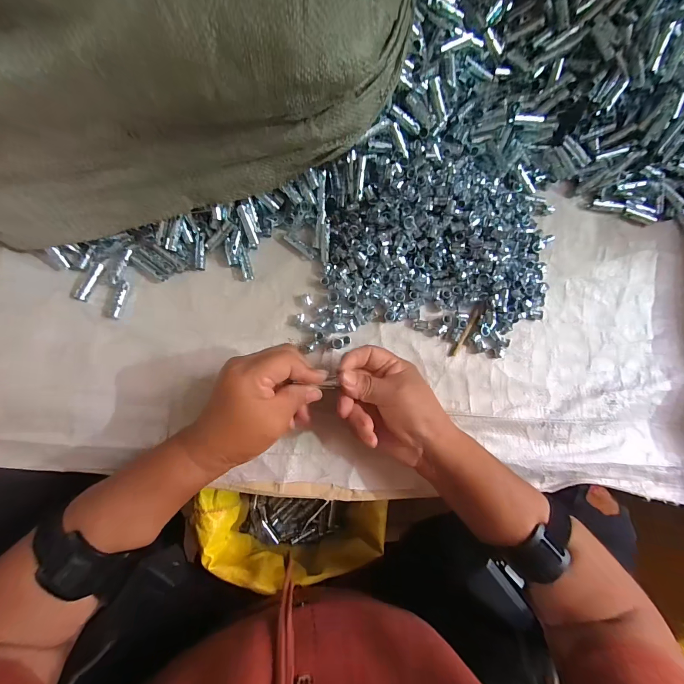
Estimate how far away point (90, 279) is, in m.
0.325
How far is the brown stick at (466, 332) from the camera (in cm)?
36.5
